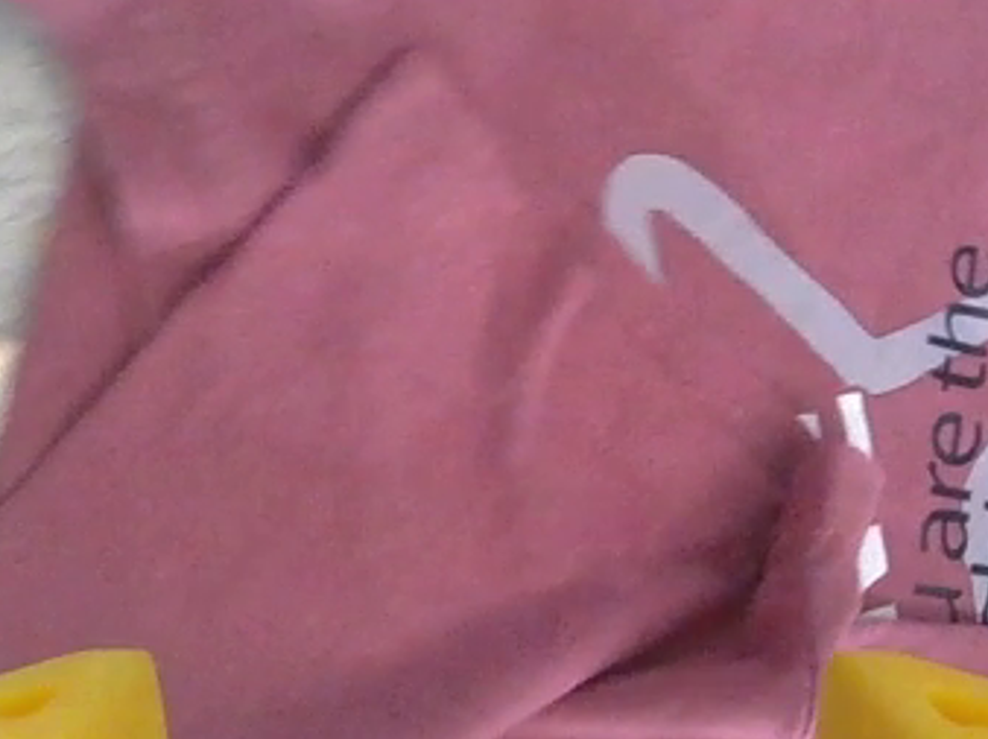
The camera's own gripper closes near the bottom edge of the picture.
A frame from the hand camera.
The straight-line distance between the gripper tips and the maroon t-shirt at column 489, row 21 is 7 in.
